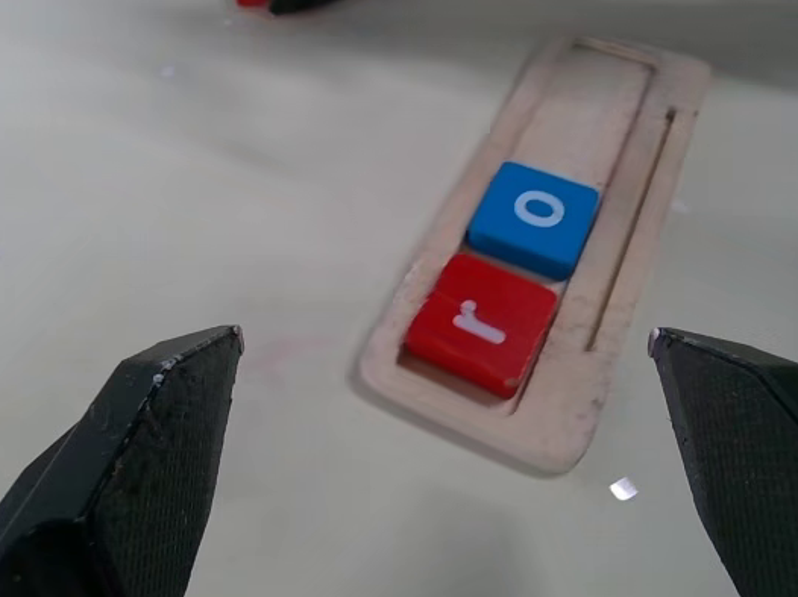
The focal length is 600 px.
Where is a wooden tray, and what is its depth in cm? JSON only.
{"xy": [600, 112], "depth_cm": 20.1}
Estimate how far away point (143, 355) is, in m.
0.080
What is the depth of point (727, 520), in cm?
8.0
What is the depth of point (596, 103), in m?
0.203
